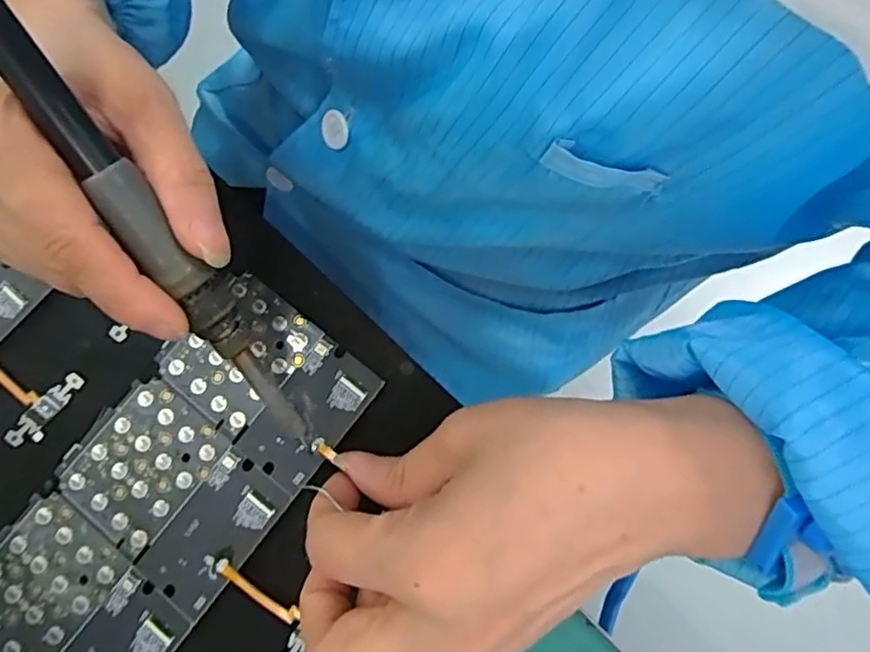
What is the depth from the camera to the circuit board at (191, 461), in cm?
23.8
